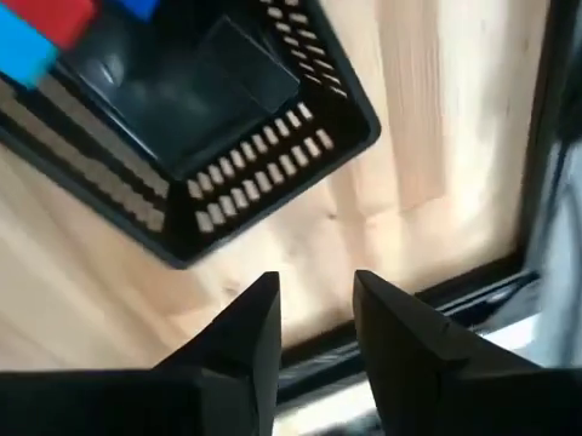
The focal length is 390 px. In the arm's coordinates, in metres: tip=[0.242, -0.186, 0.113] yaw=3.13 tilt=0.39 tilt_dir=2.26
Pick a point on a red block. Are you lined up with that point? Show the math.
Red block: pixel (58, 17)
Where the gripper would land: (247, 114)
Offset right in the picture ≈ -0.062 m
Offset up in the picture ≈ 0.058 m
Picture right, in the arm's axes = (cos(yaw), sin(yaw)) = (cos(3.13), sin(3.13)) = (-1.000, 0.012)
Picture up, in the arm's axes = (-sin(yaw), cos(yaw)) = (-0.012, -1.000)
Move = offset right · picture right + offset up · picture up = -0.062 · (-1.000, 0.012) + 0.058 · (-0.012, -1.000) = (0.061, -0.059) m
New position = tip + move = (0.242, -0.186) + (0.061, -0.059) = (0.303, -0.245) m
Distance to move = √(0.061² + (-0.059)²) = 0.085 m
Lined up (within 0.02 m)? 0.085 ≥ 0.02, so no
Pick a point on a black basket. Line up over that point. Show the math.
Black basket: pixel (183, 193)
Where the gripper would land: (247, 114)
Offset right in the picture ≈ -0.039 m
Offset up in the picture ≈ -0.034 m
Picture right, in the arm's axes = (cos(yaw), sin(yaw)) = (cos(3.13), sin(3.13)) = (-1.000, 0.012)
Picture up, in the arm's axes = (-sin(yaw), cos(yaw)) = (-0.012, -1.000)
Move = offset right · picture right + offset up · picture up = -0.039 · (-1.000, 0.012) + (-0.034) · (-0.012, -1.000) = (0.039, 0.034) m
New position = tip + move = (0.242, -0.186) + (0.039, 0.034) = (0.281, -0.152) m
Distance to move = √(0.039² + 0.034²) = 0.052 m
Lined up already (within 0.02 m)? 0.052 ≥ 0.02, so no
